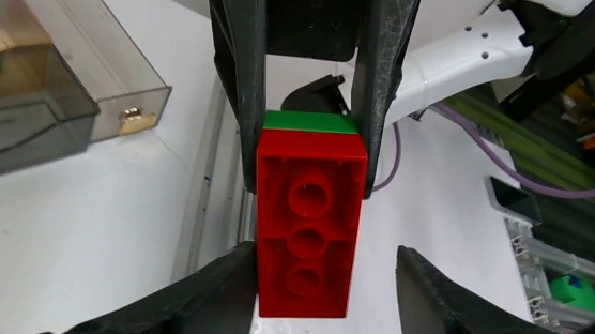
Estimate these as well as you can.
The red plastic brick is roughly 3.1 cm across.
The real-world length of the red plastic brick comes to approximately 7.2 cm.
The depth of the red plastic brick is 12.9 cm.
